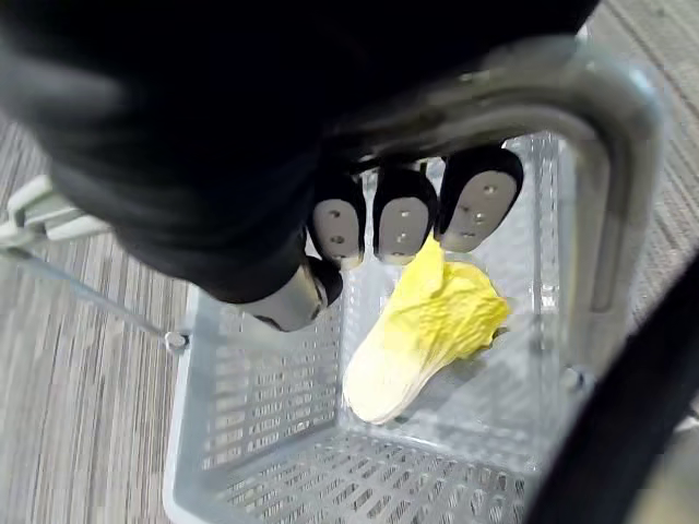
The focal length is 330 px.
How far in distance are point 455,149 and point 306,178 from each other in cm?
3.7

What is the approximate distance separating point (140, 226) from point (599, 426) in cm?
10.6

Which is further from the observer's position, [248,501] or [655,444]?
[248,501]

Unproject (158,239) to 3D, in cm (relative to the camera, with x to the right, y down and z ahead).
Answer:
(-3.7, -0.7, 6.7)

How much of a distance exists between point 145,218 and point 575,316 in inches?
4.44

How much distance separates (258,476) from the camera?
279 mm

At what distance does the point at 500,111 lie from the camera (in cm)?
6.4

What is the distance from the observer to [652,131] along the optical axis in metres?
0.057

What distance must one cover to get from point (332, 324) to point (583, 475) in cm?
32.0

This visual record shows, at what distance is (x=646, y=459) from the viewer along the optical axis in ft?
0.224

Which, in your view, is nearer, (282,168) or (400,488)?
(282,168)

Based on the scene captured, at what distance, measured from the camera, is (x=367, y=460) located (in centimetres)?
29.4

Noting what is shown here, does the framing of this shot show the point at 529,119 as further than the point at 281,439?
No

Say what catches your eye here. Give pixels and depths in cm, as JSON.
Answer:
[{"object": "basket handle", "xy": [599, 218], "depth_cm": 7.2}]

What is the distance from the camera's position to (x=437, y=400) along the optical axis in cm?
32.6

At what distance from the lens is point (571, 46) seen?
0.053 metres

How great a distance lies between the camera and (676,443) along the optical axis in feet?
0.852

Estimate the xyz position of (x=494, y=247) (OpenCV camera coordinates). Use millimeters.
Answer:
(164, -30, 352)
